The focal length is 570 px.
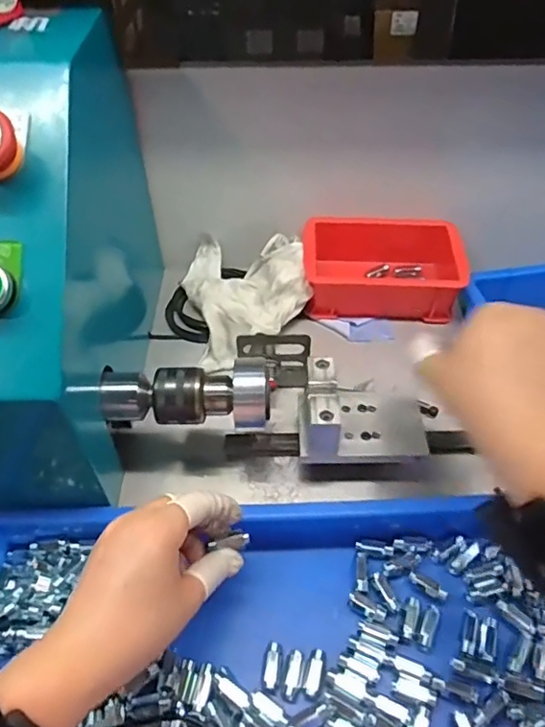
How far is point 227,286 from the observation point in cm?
55.9

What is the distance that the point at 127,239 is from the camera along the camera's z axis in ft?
1.884

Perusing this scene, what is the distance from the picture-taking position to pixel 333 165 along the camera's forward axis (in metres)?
0.543

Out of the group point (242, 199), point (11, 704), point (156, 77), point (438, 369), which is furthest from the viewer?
point (242, 199)

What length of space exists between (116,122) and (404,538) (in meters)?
0.413

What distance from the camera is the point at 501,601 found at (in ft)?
1.276

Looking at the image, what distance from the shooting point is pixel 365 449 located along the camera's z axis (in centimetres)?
41.9

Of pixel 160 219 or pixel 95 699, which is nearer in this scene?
pixel 95 699

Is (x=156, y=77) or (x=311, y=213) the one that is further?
(x=311, y=213)

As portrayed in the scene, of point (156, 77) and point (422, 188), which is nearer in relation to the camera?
point (156, 77)

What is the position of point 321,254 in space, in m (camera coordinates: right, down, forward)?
(0.051, -0.112, 0.581)

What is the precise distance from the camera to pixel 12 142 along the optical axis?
31.2 cm

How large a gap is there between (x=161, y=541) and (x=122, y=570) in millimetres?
25

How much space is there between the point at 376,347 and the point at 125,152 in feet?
0.947

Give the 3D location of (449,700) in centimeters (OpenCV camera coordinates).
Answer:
(10.9, 20.9, 35.1)

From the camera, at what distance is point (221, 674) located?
1.165ft

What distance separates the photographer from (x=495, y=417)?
323mm

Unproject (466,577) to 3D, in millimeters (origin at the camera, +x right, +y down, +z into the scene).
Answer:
(138, 152, 402)

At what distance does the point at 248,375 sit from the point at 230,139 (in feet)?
0.847

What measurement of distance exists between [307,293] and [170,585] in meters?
0.300

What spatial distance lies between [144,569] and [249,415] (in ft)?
0.397

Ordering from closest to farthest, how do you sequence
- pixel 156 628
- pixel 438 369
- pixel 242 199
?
pixel 156 628 → pixel 438 369 → pixel 242 199

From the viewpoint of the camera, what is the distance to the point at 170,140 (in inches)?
21.19
